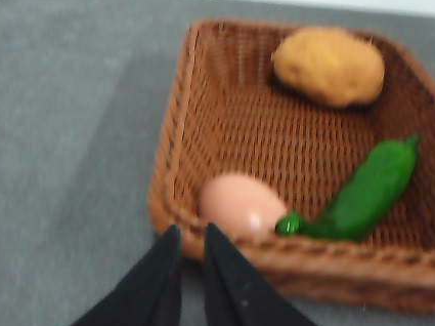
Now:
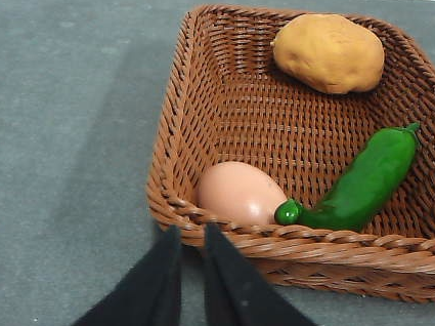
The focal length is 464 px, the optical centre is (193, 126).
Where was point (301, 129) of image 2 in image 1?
[301, 141]
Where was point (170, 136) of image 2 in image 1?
[171, 147]
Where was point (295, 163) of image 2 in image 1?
[295, 175]
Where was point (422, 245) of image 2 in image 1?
[422, 257]
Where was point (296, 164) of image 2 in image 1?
[296, 176]
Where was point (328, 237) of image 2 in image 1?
[328, 248]
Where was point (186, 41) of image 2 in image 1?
[188, 54]
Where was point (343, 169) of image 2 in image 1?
[343, 181]
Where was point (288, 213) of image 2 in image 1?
[288, 225]
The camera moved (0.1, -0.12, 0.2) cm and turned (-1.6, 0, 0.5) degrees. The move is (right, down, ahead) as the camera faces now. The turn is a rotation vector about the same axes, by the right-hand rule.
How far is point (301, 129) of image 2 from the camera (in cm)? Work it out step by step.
In image 1: (301, 141)
Lens distortion: small
Corrected for the turn = (301, 141) rotated by (1.6, 0, -0.5) degrees = (301, 127)
Disparity in y = 127 − 129 = -2 px, too small to triangulate
Estimated depth ≈ 36.5 cm
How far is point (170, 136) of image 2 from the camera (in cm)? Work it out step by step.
In image 1: (171, 147)
Lens distortion: small
Corrected for the turn = (171, 147) rotated by (1.6, 0, -0.5) degrees = (171, 134)
Disparity in y = 134 − 136 = -2 px, too small to triangulate
Estimated depth ≈ 25.5 cm
